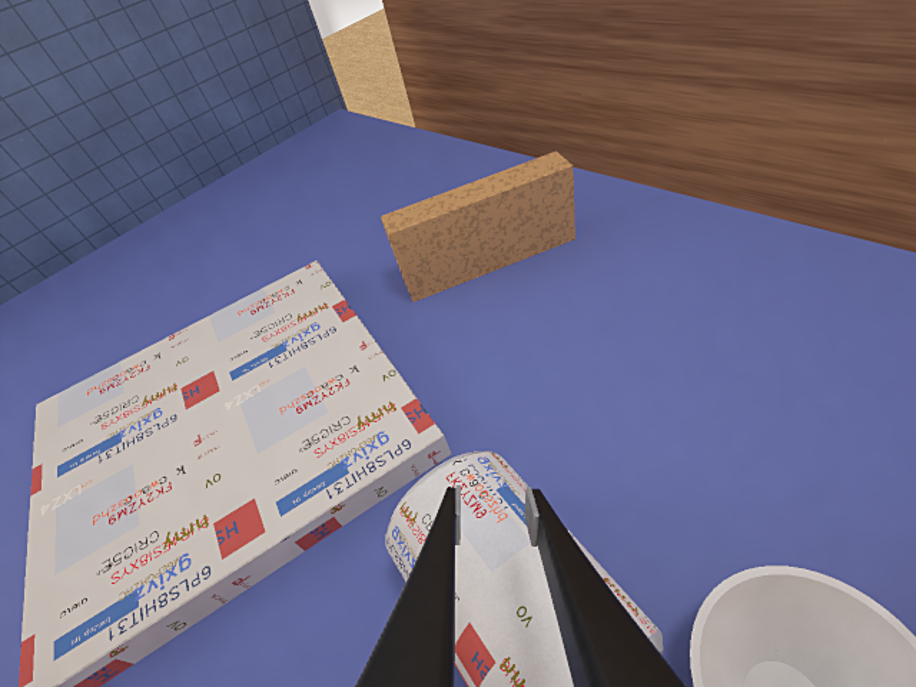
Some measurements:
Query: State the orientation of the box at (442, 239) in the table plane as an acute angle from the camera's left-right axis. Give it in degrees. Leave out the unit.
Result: 19
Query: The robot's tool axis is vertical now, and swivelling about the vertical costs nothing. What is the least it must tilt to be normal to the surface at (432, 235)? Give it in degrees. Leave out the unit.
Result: 90
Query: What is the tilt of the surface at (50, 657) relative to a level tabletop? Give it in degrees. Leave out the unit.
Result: 0
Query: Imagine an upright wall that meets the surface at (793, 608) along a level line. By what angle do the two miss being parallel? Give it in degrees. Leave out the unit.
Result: 29
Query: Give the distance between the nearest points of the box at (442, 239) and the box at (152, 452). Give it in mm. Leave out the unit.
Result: 49
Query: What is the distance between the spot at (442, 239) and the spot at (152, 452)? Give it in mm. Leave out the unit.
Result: 257
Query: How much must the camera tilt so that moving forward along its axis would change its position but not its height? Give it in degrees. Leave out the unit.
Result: 47
